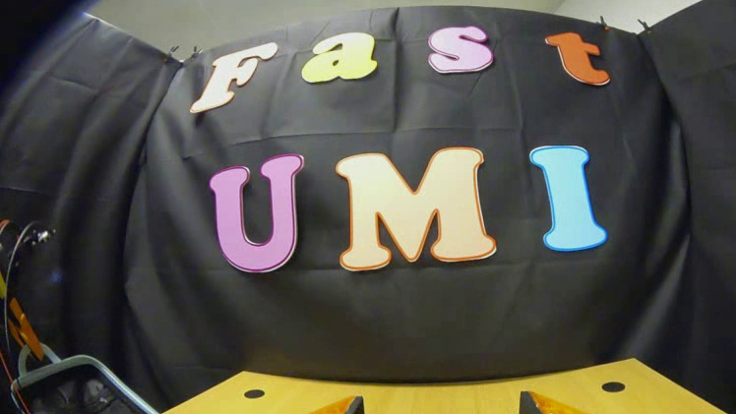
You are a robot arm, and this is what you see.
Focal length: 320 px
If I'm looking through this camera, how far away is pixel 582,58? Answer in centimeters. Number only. 78
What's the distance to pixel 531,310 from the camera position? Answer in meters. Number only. 0.63
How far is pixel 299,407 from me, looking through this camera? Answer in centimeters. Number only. 57
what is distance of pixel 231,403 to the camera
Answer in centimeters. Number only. 57
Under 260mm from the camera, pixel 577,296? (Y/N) N.
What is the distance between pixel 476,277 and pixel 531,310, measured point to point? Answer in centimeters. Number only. 17
